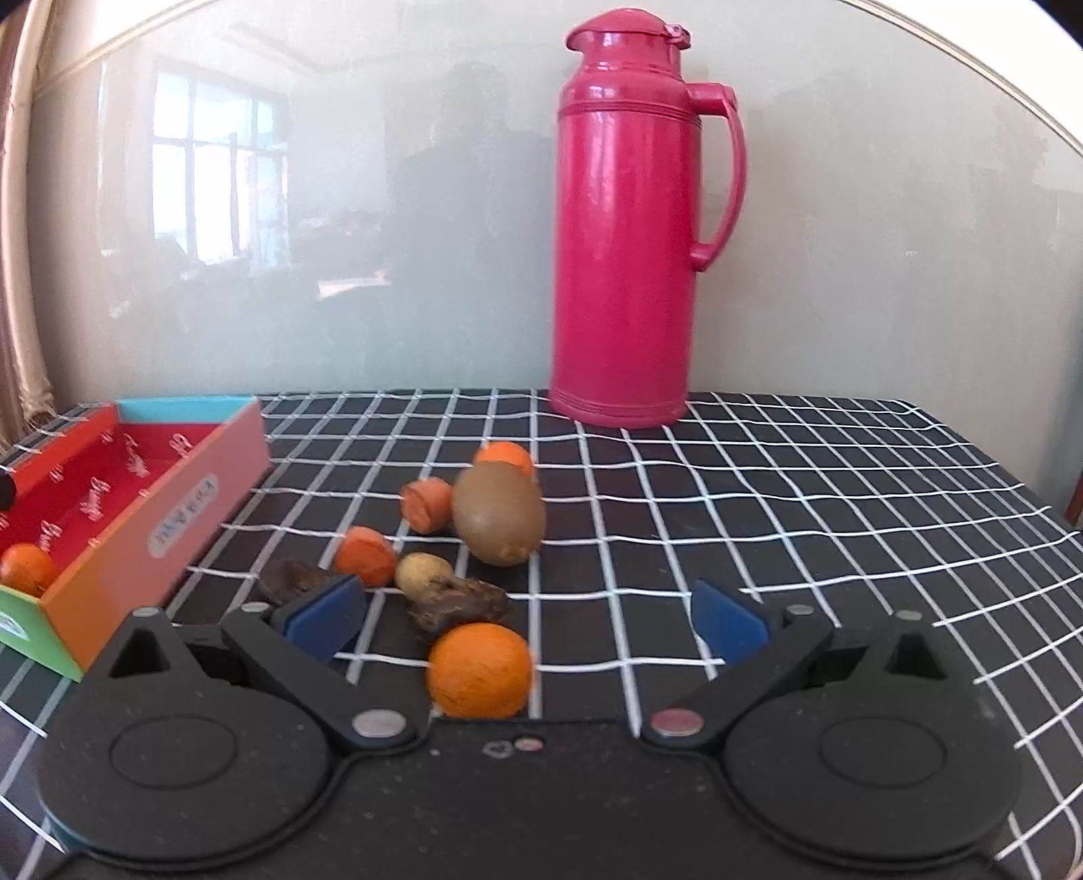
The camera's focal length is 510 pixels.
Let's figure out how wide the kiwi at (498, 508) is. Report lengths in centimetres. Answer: Close to 4.7 centimetres.
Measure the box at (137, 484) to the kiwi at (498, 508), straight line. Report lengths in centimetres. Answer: Roughly 30.8 centimetres in a straight line.
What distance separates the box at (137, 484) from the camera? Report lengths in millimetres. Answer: Depth: 314 millimetres.
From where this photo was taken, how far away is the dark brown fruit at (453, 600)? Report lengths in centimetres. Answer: That's 19.2 centimetres.
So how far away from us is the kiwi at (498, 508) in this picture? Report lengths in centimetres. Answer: It's roughly 24.8 centimetres from the lens.
